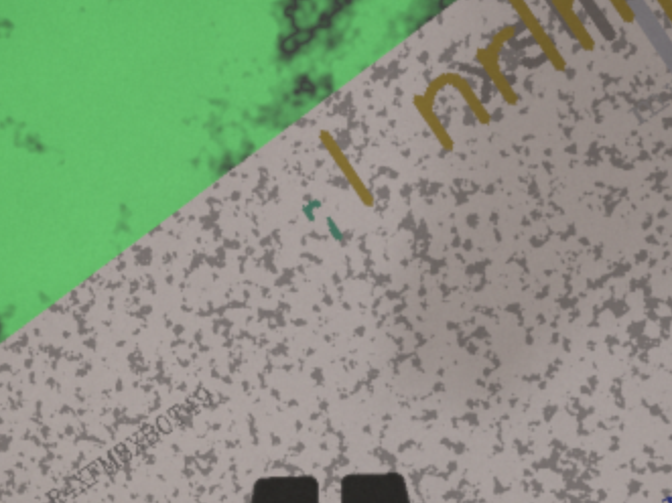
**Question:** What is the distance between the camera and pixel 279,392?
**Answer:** about 0.163m

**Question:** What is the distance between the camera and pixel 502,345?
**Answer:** about 0.155m

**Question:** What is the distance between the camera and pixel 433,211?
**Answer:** about 0.157m

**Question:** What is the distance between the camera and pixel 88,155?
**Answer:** about 0.170m

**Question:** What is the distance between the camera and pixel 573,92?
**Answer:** about 0.151m

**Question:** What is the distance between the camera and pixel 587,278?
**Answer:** about 0.152m

